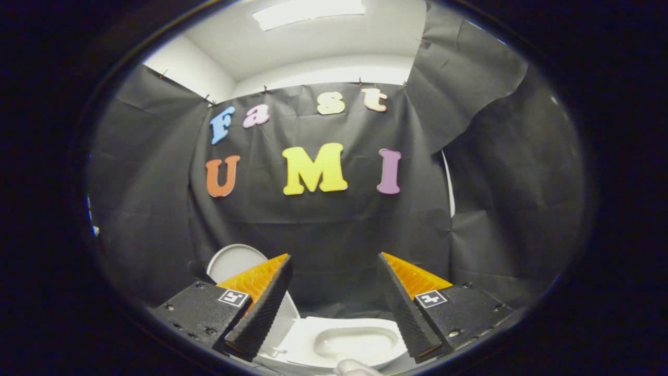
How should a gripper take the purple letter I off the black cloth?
Grip it lightly by its edges and pull it away slowly so that the cloth isn't torn or dragged along.
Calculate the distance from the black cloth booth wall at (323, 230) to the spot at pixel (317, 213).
About 12.3 cm.
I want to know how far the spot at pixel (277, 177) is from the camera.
About 99.7 cm.
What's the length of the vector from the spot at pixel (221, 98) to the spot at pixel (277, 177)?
About 157.2 cm.
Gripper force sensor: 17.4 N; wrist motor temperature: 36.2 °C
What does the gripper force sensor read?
The gripper force sensor reads 17.4 N.
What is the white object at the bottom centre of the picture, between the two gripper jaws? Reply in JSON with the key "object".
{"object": "toilet"}
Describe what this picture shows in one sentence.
A fisheye view shows two gripper jaws with orange parts in front of a white toilet, with colourful letters spelling "Fast UMI" on black cloth behind it.
